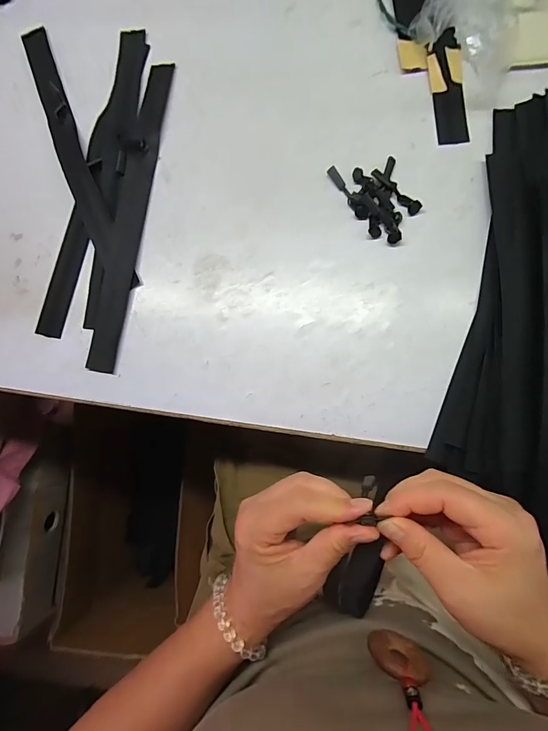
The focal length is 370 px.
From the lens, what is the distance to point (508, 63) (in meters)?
0.36

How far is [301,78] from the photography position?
1.341ft

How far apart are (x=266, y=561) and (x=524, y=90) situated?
48.7 centimetres

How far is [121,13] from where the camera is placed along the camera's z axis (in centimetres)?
43.4

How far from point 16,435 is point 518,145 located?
0.80m

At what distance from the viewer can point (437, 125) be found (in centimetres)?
37.8

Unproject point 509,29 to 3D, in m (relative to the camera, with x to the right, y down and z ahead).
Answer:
(0.221, -0.315, 0.345)

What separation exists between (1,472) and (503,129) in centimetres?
81.9

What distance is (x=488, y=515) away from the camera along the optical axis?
0.702 feet

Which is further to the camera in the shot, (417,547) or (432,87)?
(432,87)

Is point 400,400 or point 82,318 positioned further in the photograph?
point 82,318

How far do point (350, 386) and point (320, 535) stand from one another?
0.15m

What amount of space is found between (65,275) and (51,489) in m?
0.50

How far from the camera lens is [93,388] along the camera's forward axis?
37.9cm

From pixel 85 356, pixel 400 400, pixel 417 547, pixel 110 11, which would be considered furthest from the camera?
pixel 110 11

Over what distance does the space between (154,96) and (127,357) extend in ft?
0.98

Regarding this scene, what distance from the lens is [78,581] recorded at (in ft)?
2.57

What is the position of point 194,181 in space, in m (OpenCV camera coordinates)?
(-0.087, -0.202, 0.407)

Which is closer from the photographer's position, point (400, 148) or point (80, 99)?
point (400, 148)

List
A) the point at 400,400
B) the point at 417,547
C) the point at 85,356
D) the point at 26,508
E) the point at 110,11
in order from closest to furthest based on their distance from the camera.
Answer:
1. the point at 417,547
2. the point at 400,400
3. the point at 85,356
4. the point at 110,11
5. the point at 26,508

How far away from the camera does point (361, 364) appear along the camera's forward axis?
360mm

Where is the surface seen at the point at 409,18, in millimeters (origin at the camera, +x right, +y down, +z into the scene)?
(143, -368, 389)

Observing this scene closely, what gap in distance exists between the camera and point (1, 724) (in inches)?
40.41
